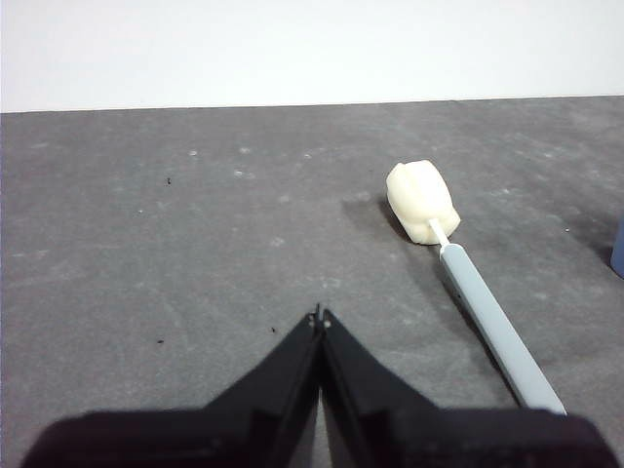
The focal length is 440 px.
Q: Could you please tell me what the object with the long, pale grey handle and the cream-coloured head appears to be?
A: A sponge cleaning brush
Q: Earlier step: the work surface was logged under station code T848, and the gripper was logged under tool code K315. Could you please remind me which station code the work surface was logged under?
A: The work surface was logged under station code T848.
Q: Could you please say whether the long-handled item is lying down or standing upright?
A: It is lying down on the dark surface.
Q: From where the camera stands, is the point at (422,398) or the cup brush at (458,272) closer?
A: point at (422,398)
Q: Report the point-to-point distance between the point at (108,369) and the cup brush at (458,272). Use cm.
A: 24.4
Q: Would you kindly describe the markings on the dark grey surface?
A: It is mottled with faint lighter smudges and a few small dark specks.
